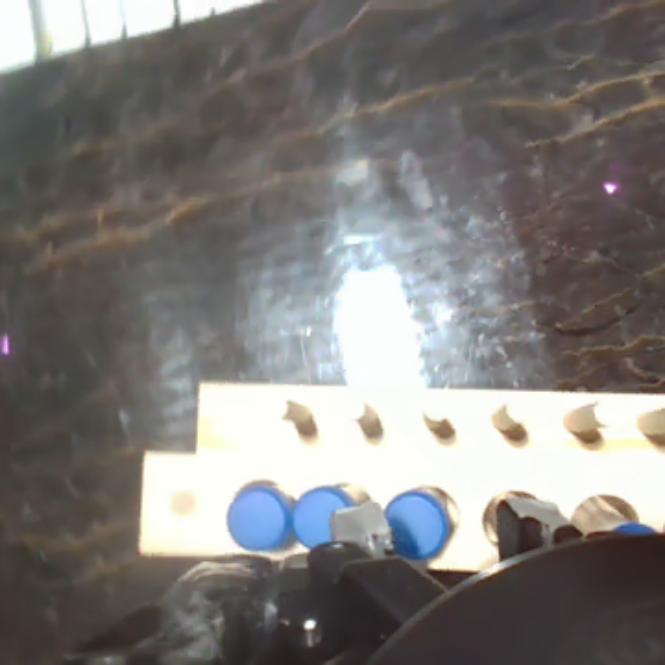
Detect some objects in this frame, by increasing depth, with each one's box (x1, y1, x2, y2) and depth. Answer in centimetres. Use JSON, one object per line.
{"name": "blue round cap", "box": [384, 490, 453, 560], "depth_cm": 25.8}
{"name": "blue round cap", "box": [292, 486, 355, 549], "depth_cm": 26.5}
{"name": "blue round cap", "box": [227, 484, 292, 552], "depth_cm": 26.7}

